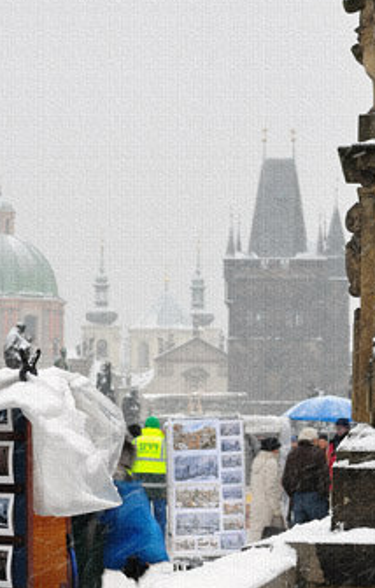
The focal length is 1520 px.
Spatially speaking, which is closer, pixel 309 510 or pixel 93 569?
pixel 93 569

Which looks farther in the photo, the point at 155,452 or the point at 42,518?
the point at 155,452

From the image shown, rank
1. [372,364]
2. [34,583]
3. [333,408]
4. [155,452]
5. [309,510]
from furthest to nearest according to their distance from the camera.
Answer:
1. [333,408]
2. [155,452]
3. [309,510]
4. [34,583]
5. [372,364]

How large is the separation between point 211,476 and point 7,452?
5496 mm

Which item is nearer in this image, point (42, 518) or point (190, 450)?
point (42, 518)

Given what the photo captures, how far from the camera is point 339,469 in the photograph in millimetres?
5401

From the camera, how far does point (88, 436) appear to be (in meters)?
8.87

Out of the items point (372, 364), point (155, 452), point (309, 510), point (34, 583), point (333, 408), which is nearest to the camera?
point (372, 364)

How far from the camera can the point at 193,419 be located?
13.5m

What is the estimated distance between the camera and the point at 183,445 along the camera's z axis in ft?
44.0

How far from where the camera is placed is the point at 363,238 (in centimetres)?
564

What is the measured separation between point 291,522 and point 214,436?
1.35 m

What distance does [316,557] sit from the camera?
515 centimetres

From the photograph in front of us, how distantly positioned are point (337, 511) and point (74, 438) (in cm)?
314

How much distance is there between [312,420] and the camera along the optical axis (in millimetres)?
18405

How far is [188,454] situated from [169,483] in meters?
0.31

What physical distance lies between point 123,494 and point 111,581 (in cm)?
356

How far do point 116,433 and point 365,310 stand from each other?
3.70 m

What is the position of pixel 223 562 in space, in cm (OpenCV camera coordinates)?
(12, 87, 497)

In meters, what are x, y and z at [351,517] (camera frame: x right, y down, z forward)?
(0.57, 0.78, 5.34)

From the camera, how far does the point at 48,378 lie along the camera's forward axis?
28.1 ft

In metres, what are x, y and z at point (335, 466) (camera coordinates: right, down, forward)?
(0.52, 0.61, 5.41)

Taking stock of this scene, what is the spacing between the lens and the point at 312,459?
11834 mm
